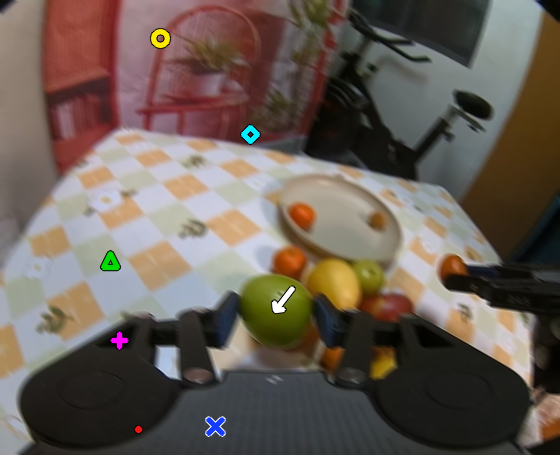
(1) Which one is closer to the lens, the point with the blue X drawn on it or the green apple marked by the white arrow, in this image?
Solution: The point with the blue X drawn on it is closer to the camera.
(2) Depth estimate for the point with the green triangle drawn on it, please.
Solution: Roughly 256 millimetres.
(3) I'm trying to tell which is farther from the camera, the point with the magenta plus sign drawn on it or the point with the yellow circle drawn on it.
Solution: The point with the yellow circle drawn on it sits farther back.
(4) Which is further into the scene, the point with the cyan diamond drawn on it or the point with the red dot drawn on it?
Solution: The point with the cyan diamond drawn on it.
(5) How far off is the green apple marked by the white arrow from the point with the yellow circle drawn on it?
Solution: Best guess: 800 millimetres.
